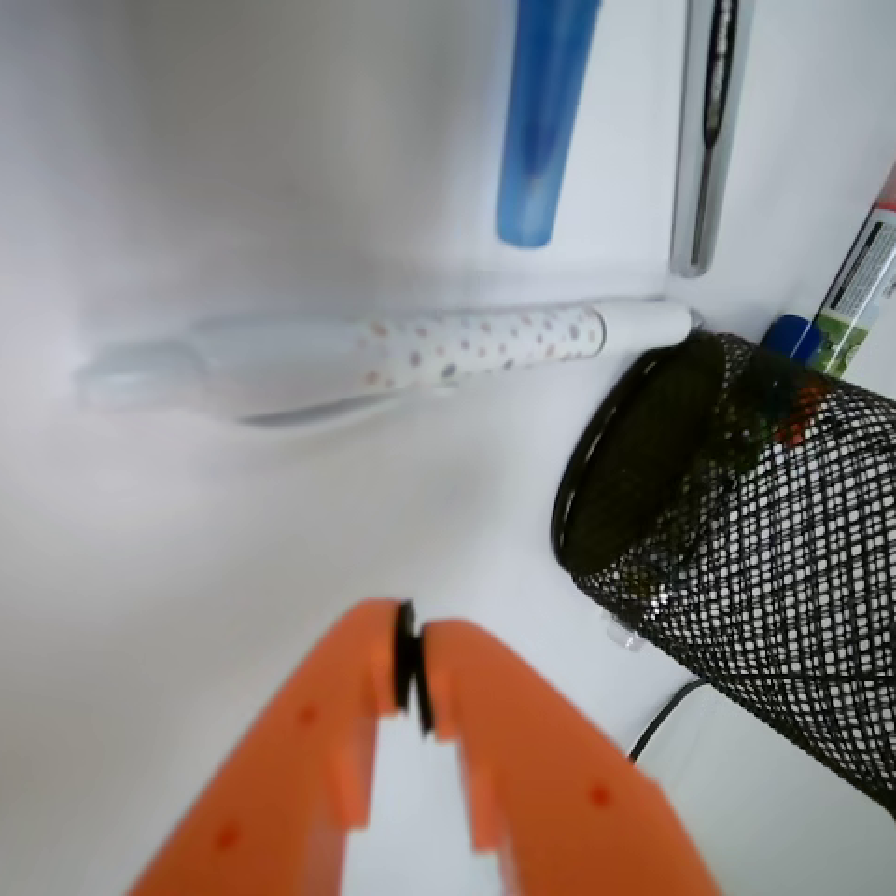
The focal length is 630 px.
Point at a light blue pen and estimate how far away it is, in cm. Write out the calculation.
Position in the image: (540, 112)
Edge pixels: (507, 118), (574, 125)
Span in the image = √((574 − 507)² + (125 − 118)²) = 67 px
Actual span ≈ 1.0 cm
Depth = focal length × actual span ÷ span in the image = 630 × 1.0 ÷ 67 = 9.4 cm
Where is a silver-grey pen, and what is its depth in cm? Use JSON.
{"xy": [708, 131], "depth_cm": 13.5}
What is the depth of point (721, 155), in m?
0.144
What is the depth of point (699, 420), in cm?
17.7
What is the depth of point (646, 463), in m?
0.174
